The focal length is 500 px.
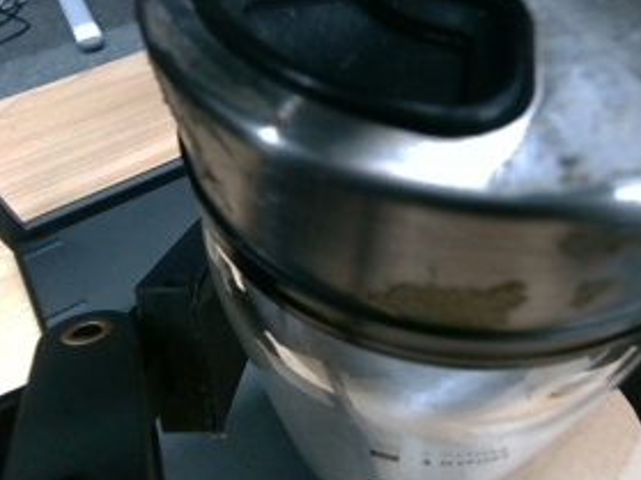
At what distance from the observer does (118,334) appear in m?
0.076

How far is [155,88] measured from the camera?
297 millimetres

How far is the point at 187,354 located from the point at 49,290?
6.14 inches

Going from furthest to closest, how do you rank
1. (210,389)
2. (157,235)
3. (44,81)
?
(44,81) → (157,235) → (210,389)

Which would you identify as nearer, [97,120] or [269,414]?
[269,414]

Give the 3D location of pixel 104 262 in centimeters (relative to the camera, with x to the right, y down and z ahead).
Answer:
(-8.9, 0.9, 21.9)

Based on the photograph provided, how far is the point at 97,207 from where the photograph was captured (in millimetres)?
234

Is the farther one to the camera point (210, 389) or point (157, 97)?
point (157, 97)

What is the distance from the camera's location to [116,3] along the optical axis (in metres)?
1.748

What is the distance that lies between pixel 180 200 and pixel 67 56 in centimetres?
159.6

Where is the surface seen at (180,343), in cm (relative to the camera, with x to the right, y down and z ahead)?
(-2.2, 1.6, 8.3)

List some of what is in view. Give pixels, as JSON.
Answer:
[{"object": "glass jar", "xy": [442, 253]}]

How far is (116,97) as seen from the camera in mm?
291

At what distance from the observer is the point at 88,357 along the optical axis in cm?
7.2

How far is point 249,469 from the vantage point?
166mm

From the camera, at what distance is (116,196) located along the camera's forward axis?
0.775 feet

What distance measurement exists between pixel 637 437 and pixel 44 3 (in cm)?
211.8

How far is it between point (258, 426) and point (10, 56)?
178.5 centimetres
